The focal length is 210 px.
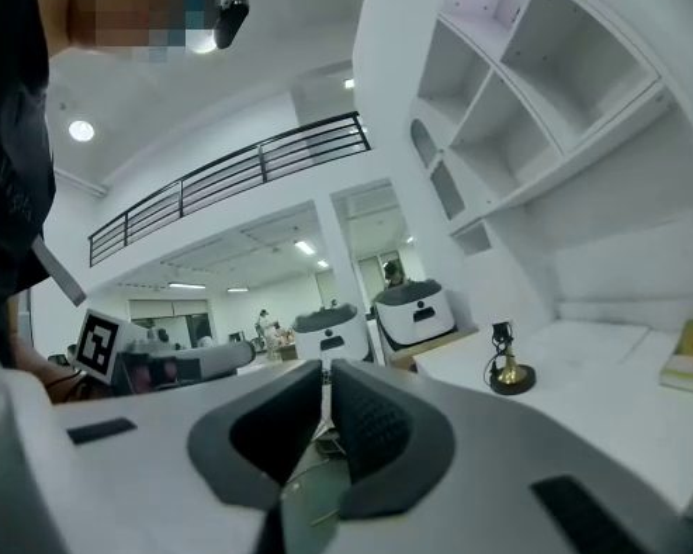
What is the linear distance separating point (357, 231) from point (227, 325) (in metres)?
4.507

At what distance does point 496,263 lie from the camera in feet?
1.566

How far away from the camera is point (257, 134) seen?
2.962 m

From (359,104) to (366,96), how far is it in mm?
614

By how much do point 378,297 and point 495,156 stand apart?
4.279 feet

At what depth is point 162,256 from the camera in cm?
262.8

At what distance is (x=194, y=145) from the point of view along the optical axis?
301.7 centimetres

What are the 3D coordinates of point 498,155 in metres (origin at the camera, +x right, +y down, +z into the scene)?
(0.676, -0.505, 0.742)

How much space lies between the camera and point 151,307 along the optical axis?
4590 mm

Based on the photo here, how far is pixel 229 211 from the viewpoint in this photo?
8.467 ft

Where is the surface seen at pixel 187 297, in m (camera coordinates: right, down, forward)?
(-4.735, 0.717, 5.363)

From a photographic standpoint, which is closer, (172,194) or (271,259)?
(172,194)

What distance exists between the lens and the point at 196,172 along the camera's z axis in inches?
112.20

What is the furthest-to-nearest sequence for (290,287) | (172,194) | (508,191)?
(290,287) → (172,194) → (508,191)

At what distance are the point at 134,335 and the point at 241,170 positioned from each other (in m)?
3.440

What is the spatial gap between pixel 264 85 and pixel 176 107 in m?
1.783

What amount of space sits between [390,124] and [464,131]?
1505 millimetres

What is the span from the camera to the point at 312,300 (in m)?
5.474

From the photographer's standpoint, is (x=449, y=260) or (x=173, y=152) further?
(x=173, y=152)

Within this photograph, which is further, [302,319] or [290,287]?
[290,287]

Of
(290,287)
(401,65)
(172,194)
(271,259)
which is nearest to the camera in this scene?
(401,65)

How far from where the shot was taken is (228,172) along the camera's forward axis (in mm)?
2829

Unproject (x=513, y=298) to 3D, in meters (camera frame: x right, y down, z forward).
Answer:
(0.411, 0.061, 0.461)
